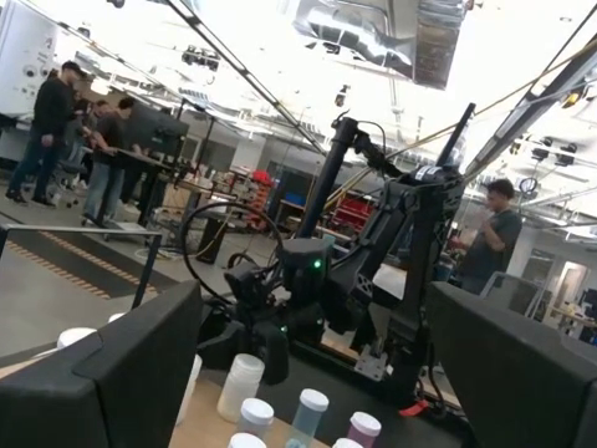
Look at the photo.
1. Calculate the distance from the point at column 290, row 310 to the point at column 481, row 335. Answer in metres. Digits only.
0.39
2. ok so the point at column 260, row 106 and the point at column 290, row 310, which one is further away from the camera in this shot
point at column 260, row 106
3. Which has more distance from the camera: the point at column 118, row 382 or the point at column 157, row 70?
point at column 157, row 70
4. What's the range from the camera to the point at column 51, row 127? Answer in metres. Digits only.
3.19
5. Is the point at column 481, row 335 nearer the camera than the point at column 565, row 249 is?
Yes.
